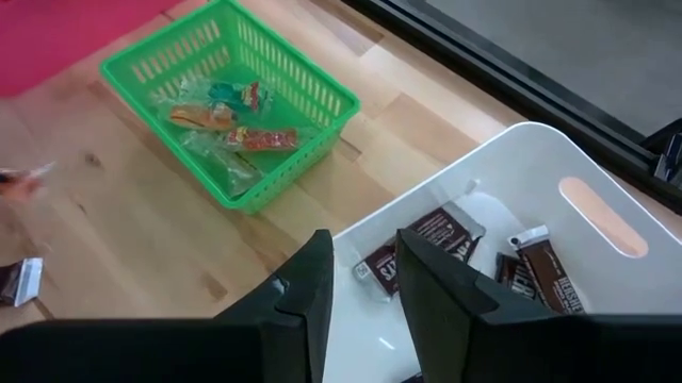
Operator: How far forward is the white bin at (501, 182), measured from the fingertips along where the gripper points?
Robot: 14.1 cm
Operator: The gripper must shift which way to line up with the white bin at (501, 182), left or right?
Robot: right
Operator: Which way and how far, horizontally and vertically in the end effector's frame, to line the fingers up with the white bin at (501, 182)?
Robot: right by 10.6 cm; down by 2.8 cm
